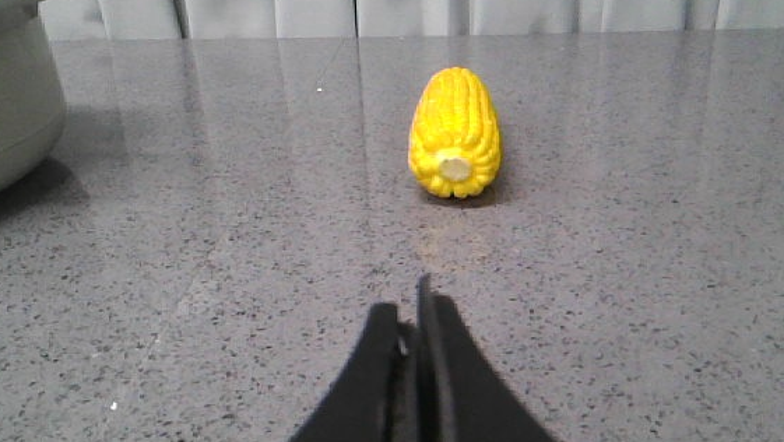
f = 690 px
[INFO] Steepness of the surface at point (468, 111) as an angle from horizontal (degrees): 12 degrees
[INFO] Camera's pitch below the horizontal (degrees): 28 degrees
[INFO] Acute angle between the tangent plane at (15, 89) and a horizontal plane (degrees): 88 degrees
